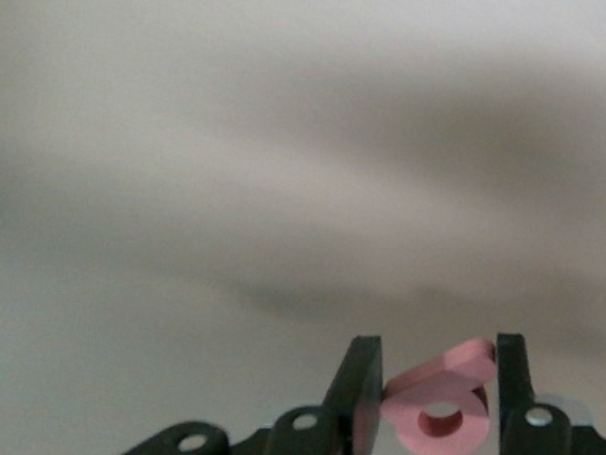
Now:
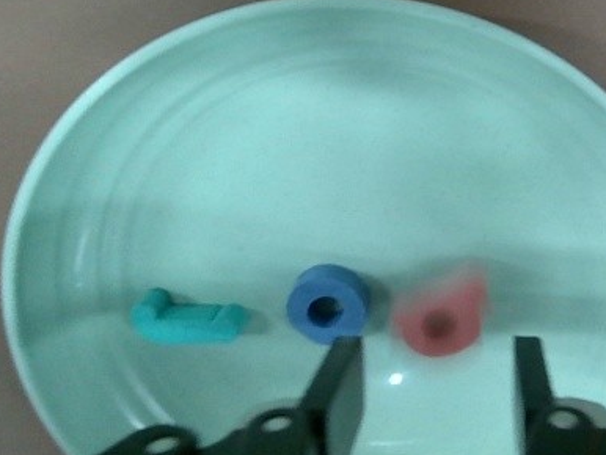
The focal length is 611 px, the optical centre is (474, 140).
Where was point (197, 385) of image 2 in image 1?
out of view
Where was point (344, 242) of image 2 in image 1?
out of view
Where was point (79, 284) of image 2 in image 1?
out of view
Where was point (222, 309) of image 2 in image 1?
out of view
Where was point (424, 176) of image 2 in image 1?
out of view
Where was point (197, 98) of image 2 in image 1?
out of view
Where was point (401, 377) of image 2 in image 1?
out of view
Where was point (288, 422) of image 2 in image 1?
on the gripper
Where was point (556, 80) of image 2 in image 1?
out of view
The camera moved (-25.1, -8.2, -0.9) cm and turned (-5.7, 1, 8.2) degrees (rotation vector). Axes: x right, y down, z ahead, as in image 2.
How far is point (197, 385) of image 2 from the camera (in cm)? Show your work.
In image 1: out of view, so can't triangulate
Estimated depth ≈ 20.4 cm
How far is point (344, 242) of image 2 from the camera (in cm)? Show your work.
In image 1: out of view, so can't triangulate
Estimated depth ≈ 19.0 cm
